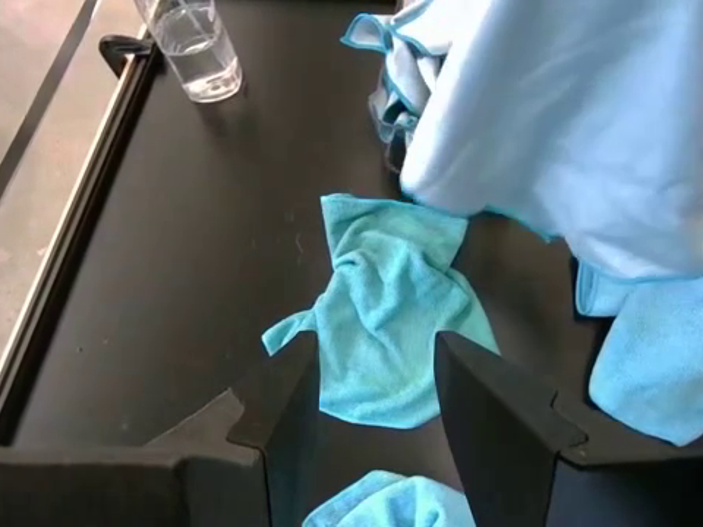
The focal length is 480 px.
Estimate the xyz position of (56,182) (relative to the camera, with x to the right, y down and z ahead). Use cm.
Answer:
(-104.9, -28.9, 164.0)

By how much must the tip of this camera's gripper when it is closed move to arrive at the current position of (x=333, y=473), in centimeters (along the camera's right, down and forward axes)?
(-2.4, 17.9, 33.7)

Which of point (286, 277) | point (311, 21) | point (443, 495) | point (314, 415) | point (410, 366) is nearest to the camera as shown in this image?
point (314, 415)

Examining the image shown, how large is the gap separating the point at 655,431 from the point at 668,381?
47 millimetres

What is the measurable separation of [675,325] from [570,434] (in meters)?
0.450

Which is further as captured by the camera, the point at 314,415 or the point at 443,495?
the point at 443,495

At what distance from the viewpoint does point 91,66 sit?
5.971ft

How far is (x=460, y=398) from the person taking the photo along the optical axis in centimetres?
9.0

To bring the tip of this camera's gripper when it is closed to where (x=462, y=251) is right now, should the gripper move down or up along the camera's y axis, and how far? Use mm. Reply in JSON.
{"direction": "up", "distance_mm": 34}

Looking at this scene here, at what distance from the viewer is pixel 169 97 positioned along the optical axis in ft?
2.058

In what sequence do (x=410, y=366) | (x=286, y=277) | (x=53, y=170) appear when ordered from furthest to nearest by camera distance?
(x=53, y=170)
(x=286, y=277)
(x=410, y=366)

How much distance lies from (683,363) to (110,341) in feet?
1.833

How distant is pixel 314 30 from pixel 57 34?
1821 millimetres

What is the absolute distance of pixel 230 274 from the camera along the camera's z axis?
528 millimetres

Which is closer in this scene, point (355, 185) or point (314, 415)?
point (314, 415)

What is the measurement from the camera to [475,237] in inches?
20.40

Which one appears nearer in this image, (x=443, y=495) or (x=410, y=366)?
(x=443, y=495)

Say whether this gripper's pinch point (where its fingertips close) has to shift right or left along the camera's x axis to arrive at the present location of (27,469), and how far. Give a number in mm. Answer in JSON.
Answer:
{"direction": "left", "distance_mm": 30}

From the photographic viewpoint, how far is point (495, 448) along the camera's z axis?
7.6 cm

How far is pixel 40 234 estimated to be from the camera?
157.0 cm

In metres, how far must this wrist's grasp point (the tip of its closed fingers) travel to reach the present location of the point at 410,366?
0.370

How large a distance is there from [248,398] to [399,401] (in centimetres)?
40.2

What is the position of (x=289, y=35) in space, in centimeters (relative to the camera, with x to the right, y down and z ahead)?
(-8.6, -31.1, 64.6)

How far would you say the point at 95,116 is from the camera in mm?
1729

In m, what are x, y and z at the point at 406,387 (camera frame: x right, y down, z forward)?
(0.052, 0.120, 0.459)

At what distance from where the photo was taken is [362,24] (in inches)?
19.70

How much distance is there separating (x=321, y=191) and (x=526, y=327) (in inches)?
10.57
